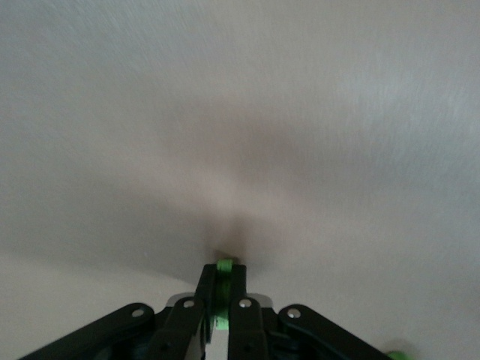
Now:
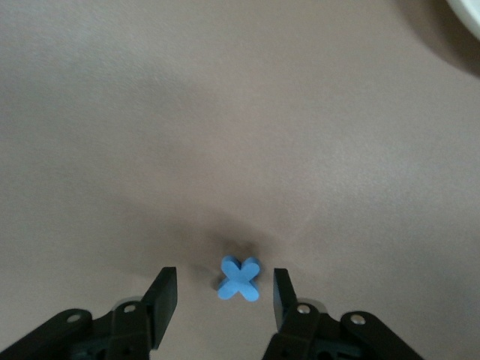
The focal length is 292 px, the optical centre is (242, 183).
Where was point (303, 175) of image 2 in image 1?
out of view
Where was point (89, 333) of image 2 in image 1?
on the gripper
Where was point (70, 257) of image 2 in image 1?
[350, 310]
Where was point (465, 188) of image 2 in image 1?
out of view
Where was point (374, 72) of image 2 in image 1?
out of view
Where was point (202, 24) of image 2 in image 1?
out of view
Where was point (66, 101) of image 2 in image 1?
[366, 166]
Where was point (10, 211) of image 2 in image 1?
[295, 276]
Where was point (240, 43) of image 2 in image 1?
out of view
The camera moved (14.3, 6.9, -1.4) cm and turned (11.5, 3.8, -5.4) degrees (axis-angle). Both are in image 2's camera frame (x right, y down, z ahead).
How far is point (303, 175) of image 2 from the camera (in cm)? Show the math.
Match in image 1: out of view, so can't triangulate
Depth ≈ 16.2 cm
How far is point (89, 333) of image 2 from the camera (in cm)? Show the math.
Match in image 1: it moves with the camera, so can't triangulate
Depth ≈ 10.6 cm
